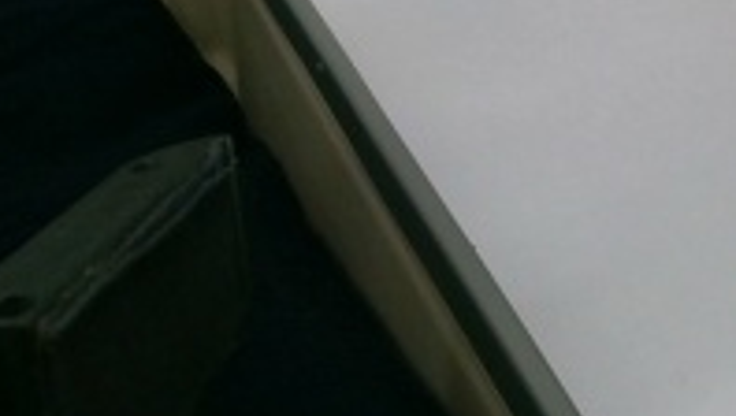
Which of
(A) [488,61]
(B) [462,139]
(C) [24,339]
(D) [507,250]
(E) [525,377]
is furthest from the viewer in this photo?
(A) [488,61]

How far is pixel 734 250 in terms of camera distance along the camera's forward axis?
8.98 inches

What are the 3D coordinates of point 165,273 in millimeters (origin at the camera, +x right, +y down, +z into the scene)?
(-18, 6, 80)

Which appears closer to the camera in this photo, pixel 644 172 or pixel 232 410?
pixel 232 410

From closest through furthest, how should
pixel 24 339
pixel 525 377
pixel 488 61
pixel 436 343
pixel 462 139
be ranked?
pixel 24 339, pixel 525 377, pixel 436 343, pixel 462 139, pixel 488 61

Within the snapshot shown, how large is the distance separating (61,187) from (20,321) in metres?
0.139

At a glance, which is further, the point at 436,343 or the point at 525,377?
the point at 436,343

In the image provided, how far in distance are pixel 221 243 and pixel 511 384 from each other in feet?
0.162

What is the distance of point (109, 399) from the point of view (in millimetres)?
72

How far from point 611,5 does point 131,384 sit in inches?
10.62

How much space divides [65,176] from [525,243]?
12.1 centimetres

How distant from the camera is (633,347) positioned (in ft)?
0.693

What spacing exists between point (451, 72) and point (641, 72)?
69 millimetres

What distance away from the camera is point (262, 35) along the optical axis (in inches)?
7.55

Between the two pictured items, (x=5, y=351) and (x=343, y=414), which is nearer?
(x=5, y=351)

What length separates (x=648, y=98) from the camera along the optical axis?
0.879ft

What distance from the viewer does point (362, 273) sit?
0.169m

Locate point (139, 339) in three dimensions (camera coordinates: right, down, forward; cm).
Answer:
(-2.0, 1.1, 7.6)

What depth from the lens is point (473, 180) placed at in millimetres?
249

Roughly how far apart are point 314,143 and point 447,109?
10.1cm

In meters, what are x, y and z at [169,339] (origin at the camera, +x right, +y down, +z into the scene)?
(-0.018, 0.012, 0.082)

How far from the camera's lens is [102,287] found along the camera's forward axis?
0.232 ft

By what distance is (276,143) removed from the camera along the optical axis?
211 millimetres
